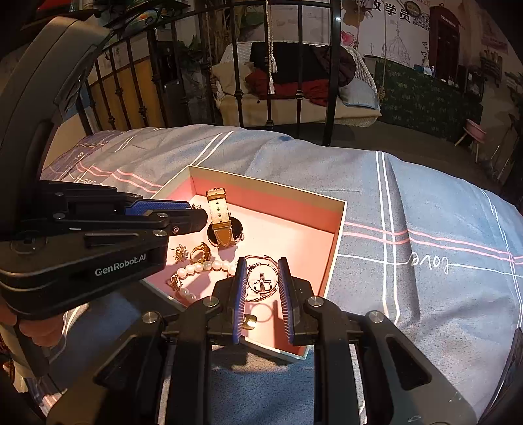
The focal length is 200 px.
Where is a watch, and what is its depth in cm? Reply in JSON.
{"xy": [222, 222], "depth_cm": 17.9}
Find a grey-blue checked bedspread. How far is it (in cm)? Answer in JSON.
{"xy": [425, 202], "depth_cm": 23.1}
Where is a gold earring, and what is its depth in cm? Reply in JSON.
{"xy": [180, 252], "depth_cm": 20.1}
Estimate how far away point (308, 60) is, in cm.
107.9
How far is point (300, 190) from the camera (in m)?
0.200
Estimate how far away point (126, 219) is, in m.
0.084
